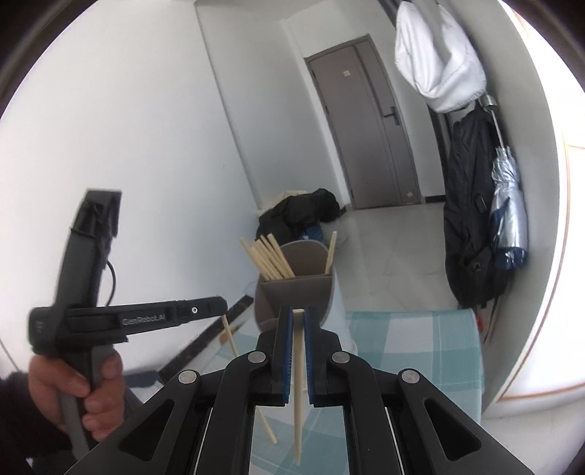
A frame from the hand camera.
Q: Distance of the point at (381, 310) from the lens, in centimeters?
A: 98.0 centimeters
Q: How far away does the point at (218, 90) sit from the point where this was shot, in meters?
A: 1.168 meters
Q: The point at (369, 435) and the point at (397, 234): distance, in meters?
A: 1.823 meters
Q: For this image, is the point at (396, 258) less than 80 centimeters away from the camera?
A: no
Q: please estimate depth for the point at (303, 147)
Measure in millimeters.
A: 2000 millimeters
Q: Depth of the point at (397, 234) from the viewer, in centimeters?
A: 168.4 centimeters
